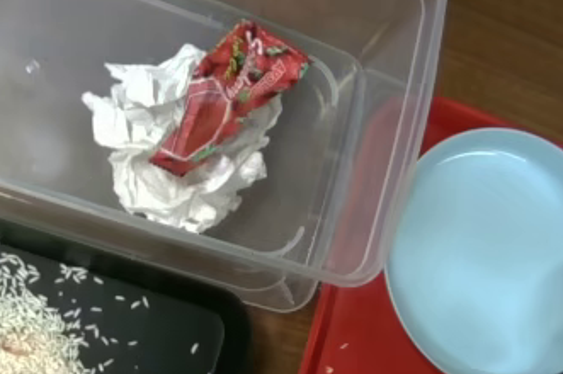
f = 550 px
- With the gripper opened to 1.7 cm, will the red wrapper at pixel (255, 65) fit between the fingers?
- no
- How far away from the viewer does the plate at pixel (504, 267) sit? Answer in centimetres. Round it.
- I'd say 39 cm.
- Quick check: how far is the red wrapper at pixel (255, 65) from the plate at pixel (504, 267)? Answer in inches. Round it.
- Around 9 in, point to point.
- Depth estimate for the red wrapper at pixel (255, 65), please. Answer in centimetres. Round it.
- Around 35 cm.
